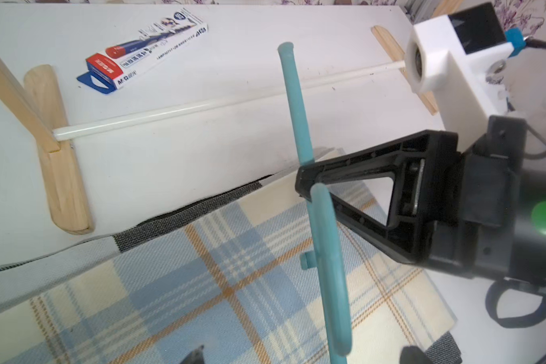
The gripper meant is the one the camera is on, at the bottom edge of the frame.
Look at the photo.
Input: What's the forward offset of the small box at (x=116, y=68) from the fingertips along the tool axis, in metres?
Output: It's 0.342 metres.
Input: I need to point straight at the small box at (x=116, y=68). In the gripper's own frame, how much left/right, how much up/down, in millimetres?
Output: It's 257 millimetres to the left and 81 millimetres up in the gripper's frame.
